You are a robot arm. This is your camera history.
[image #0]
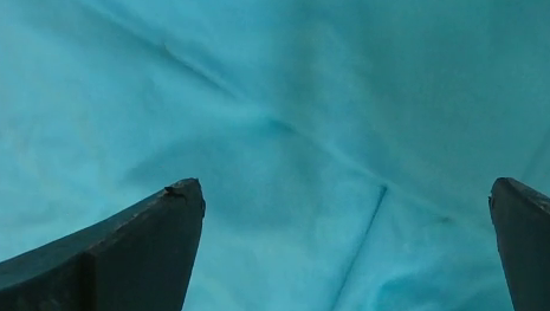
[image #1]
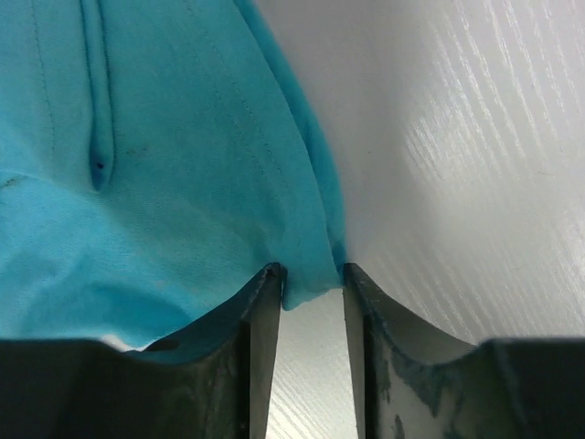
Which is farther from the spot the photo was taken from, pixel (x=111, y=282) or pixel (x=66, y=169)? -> Pixel (x=111, y=282)
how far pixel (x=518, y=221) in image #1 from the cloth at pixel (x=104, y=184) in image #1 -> 14.6 cm
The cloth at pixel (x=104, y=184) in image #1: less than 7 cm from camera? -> No
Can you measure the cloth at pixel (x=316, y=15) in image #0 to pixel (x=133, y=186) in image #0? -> 13.5 cm
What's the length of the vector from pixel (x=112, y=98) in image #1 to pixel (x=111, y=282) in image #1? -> 7.1 cm
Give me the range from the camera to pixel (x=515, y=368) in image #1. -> 3.1 cm
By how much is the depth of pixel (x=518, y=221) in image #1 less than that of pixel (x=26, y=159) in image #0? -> 17.2 cm
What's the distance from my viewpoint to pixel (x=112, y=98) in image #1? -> 13.1 cm
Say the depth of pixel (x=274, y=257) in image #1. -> 14.8 cm
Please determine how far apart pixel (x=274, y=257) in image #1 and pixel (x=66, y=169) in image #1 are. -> 7.7 cm
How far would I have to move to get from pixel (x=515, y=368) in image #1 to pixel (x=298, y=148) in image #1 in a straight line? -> 10.6 cm
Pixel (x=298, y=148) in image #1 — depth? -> 13.0 cm
